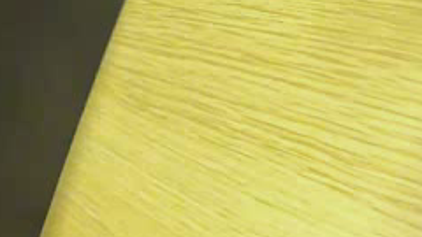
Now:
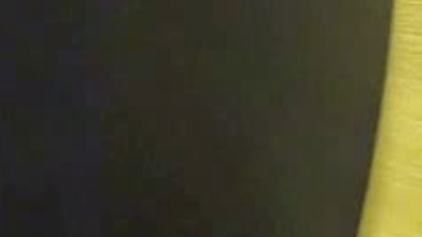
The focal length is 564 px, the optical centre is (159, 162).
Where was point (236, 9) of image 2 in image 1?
out of view
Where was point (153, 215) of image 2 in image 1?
out of view
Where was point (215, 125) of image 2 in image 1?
out of view
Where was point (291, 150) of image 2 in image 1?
out of view
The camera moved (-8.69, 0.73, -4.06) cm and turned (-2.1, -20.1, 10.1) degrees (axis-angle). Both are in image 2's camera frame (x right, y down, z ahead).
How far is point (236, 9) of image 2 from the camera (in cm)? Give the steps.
Match in image 1: out of view, so can't triangulate
Estimated depth: about 25.3 cm
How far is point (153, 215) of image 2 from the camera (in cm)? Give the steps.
Match in image 1: out of view, so can't triangulate
Estimated depth: about 24.8 cm
